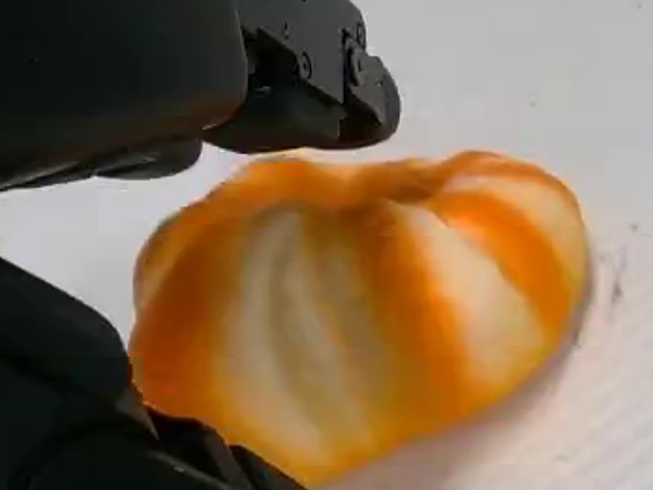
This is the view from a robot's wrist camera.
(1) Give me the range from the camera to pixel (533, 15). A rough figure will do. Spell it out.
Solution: Two hundred eighty-six millimetres.
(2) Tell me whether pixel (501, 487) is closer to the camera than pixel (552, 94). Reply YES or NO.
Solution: YES.
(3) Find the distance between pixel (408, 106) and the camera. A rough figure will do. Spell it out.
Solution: Two hundred seventy-five millimetres.
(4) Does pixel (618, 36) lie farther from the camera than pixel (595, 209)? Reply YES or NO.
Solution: YES.
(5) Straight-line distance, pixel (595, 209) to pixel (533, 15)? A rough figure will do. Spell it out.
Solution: One hundred eleven millimetres.
